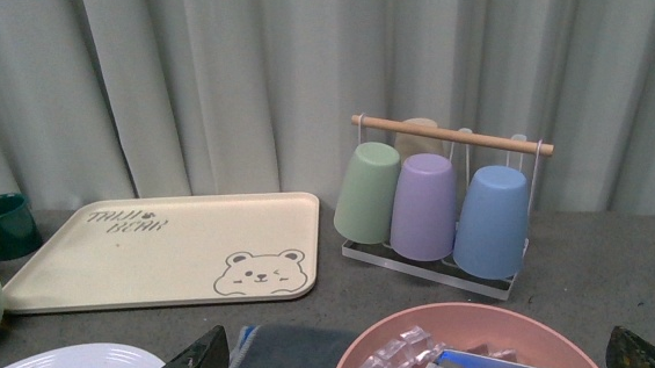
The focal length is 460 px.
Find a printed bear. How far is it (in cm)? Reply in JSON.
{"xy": [270, 274], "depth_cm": 60.4}
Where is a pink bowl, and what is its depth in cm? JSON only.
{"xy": [464, 326], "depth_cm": 39.8}
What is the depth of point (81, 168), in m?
0.725
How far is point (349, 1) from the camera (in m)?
0.595
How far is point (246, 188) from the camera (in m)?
0.766
